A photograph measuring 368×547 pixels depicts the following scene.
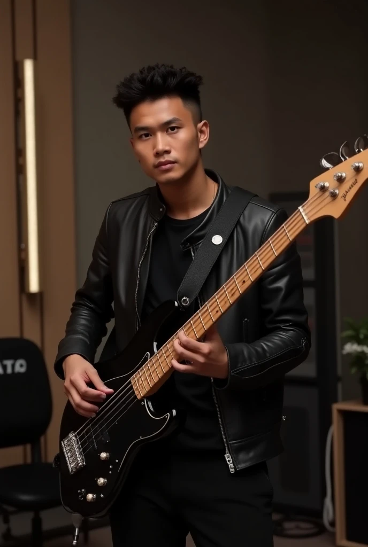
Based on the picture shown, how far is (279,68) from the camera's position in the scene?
15.8 feet

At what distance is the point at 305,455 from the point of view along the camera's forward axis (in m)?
4.01

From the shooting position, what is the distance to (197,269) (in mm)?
1660

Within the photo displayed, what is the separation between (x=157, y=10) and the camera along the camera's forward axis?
427cm

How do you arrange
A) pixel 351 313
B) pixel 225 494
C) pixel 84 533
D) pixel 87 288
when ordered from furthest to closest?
pixel 351 313 → pixel 84 533 → pixel 87 288 → pixel 225 494

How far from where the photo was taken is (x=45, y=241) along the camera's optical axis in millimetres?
3844

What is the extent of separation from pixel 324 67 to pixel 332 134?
430mm

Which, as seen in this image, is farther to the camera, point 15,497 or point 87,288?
point 15,497

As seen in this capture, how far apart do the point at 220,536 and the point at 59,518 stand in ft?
8.07

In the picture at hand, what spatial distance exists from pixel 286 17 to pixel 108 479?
382 centimetres

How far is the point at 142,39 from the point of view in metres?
4.18

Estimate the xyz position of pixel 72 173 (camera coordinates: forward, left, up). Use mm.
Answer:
(3895, 575, 514)

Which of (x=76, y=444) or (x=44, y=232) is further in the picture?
(x=44, y=232)

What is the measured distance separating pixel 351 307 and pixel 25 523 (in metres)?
2.12

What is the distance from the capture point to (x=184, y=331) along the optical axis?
1562mm

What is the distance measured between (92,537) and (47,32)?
2.56 meters

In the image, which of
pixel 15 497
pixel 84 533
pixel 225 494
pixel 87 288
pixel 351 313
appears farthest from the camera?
pixel 351 313

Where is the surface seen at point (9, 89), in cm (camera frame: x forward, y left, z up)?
(368, 85, 90)

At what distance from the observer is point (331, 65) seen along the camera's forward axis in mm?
4504

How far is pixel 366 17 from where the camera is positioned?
172 inches

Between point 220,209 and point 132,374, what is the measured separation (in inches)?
16.5

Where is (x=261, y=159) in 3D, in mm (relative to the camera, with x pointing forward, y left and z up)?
(4820, -493, 725)

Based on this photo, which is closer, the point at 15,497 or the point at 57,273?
the point at 15,497
